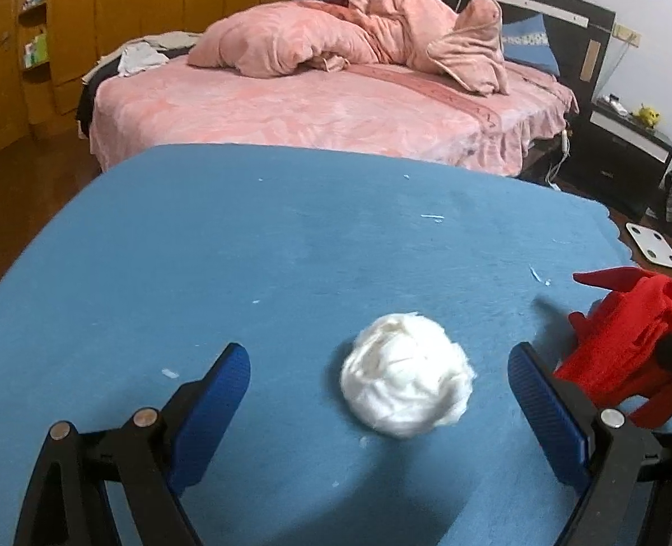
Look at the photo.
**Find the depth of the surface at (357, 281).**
Around 8.7in

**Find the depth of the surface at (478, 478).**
Around 5.1in

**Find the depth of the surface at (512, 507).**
Around 4.6in

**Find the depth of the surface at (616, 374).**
Around 4.9in

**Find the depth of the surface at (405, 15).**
Around 35.4in

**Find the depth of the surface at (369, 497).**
Around 5.0in

